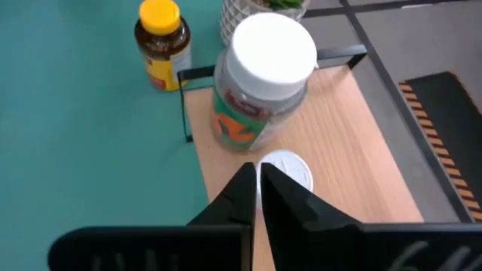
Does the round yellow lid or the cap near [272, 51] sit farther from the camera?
the round yellow lid
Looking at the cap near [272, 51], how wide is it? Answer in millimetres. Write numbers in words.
forty-seven millimetres
